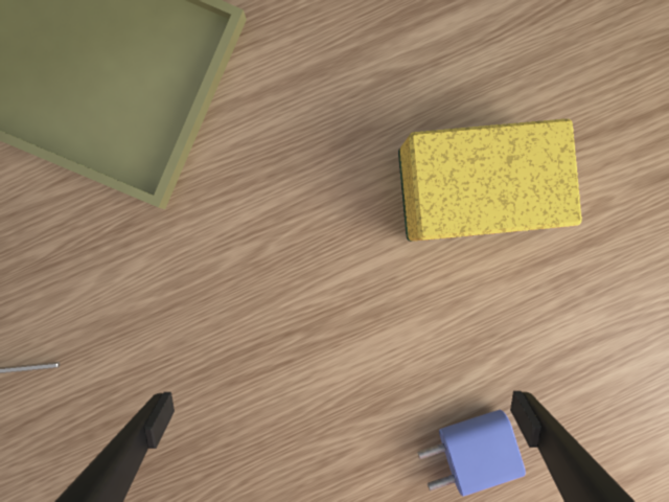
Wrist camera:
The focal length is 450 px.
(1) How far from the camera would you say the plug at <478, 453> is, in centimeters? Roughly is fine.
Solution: 25
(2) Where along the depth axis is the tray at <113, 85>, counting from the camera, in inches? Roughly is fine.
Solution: 10
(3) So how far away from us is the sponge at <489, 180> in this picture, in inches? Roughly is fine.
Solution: 9
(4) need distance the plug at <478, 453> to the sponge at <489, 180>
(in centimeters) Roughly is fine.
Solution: 15
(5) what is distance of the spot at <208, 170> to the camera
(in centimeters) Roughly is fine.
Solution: 27
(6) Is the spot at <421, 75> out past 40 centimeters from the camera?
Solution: No.
